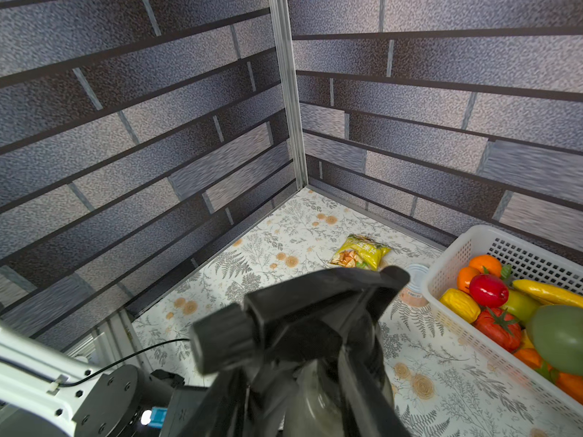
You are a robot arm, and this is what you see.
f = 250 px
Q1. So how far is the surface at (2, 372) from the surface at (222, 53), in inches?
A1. 26.3 in

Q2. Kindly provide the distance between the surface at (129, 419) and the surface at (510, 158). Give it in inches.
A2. 28.1 in

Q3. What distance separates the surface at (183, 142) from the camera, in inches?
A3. 25.1 in

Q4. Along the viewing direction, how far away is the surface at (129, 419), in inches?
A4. 7.7 in

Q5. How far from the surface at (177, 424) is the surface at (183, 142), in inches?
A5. 24.1 in

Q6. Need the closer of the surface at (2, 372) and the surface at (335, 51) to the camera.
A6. The surface at (2, 372)

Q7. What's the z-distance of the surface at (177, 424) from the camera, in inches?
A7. 5.9 in

